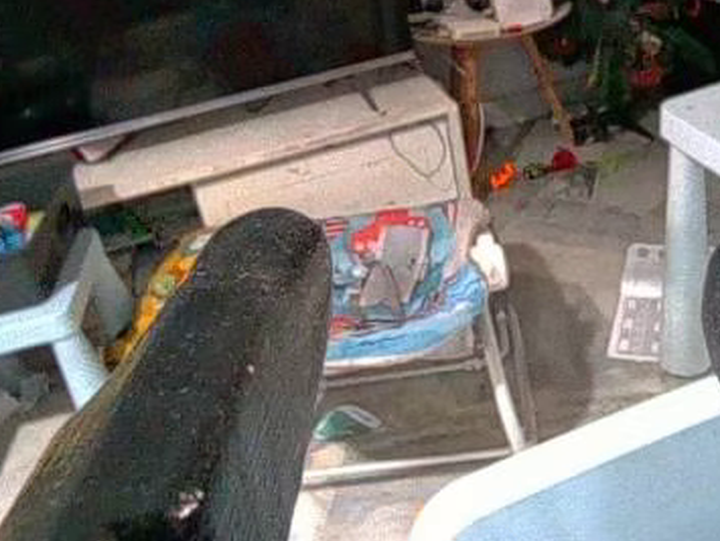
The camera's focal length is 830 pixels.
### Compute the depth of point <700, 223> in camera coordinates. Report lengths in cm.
roughly 110.4 cm

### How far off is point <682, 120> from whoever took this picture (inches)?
roughly 40.7 in

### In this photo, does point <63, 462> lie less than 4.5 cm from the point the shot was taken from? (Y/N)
N

